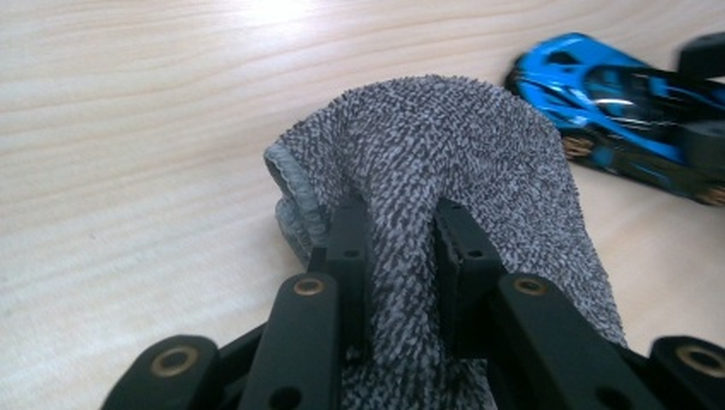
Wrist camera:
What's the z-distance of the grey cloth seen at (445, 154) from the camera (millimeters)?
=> Depth: 87 mm.
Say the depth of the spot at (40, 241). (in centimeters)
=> 12.1 cm, roughly.
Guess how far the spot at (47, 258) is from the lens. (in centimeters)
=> I'd estimate 12.0 cm.
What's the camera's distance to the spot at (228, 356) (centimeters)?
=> Approximately 6.3 cm.
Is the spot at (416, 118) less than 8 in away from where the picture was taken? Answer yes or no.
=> yes
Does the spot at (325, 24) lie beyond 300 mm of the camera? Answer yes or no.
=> no
